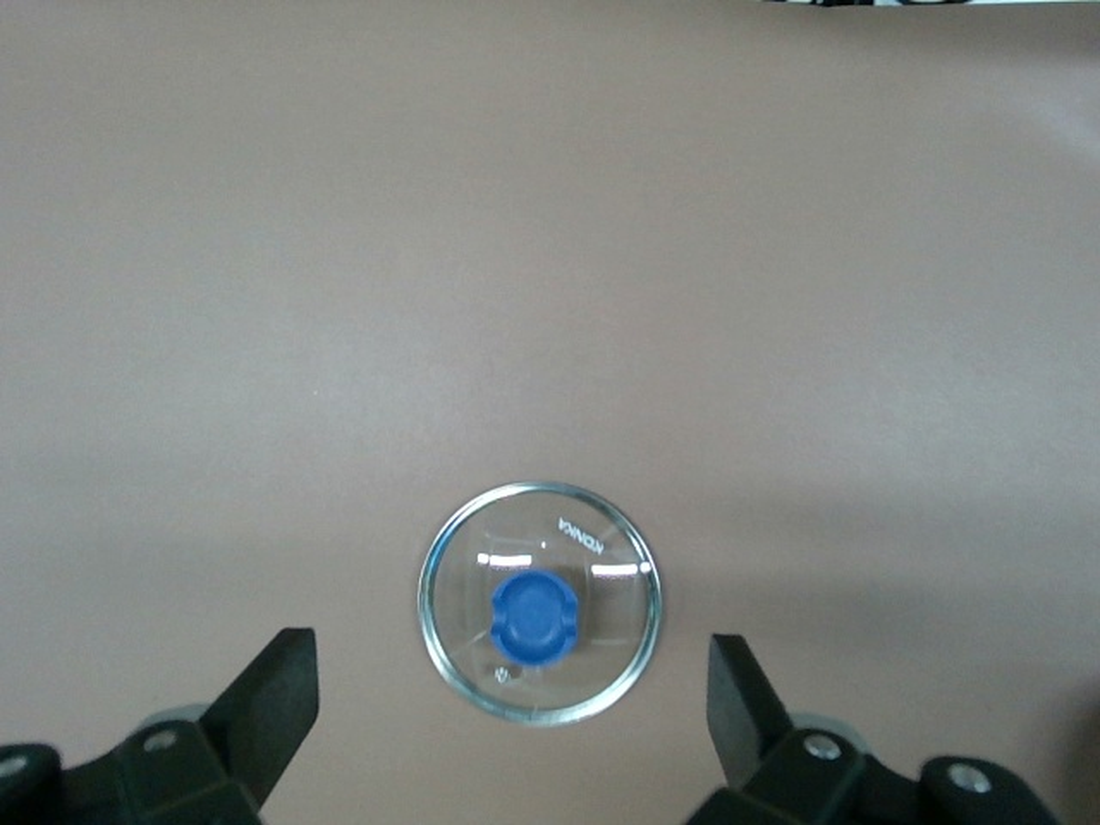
**Question:** I need the width of the blue knob.
**Answer:** approx. 5.3 cm

**Question:** How far away from the viewer does the blue knob sit?
**Answer:** approx. 42.6 cm

